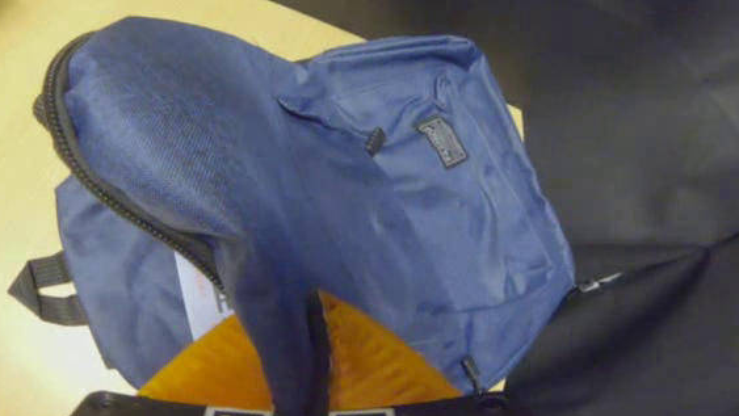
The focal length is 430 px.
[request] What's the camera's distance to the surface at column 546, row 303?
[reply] Roughly 28.7 centimetres
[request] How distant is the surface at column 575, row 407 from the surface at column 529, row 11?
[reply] Roughly 64.2 centimetres
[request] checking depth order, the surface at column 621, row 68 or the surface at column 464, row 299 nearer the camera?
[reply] The surface at column 464, row 299
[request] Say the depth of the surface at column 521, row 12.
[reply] Roughly 32.5 centimetres
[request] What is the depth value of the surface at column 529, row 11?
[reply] Roughly 32.2 centimetres
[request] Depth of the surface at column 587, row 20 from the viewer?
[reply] Roughly 31.0 centimetres
